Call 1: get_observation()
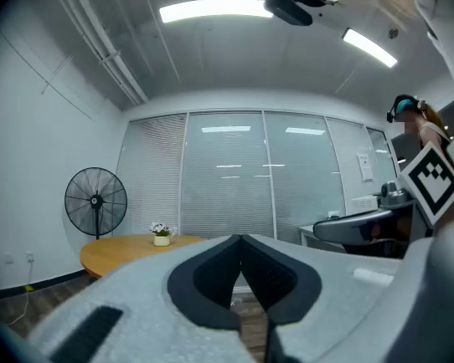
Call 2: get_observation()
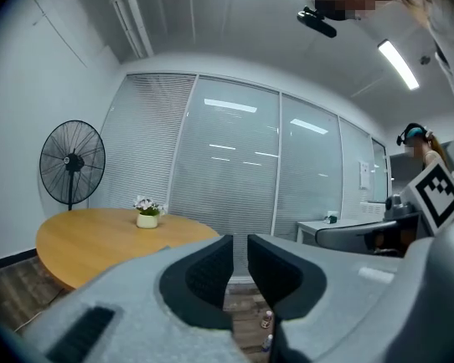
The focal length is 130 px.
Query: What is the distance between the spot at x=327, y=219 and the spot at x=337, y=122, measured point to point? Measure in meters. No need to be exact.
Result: 1.6 m
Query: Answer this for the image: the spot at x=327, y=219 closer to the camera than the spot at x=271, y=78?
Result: yes
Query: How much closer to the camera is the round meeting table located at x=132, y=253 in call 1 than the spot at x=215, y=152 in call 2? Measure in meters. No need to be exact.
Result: 0.6 m
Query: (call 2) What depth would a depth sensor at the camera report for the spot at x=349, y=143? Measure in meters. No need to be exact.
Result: 1.5 m
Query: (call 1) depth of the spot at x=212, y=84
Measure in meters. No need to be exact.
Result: 1.8 m
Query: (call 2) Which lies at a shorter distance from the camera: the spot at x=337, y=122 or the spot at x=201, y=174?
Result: the spot at x=201, y=174
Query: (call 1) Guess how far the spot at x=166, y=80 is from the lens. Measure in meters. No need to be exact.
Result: 1.9 m
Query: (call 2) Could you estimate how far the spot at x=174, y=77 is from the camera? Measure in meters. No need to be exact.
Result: 1.3 m
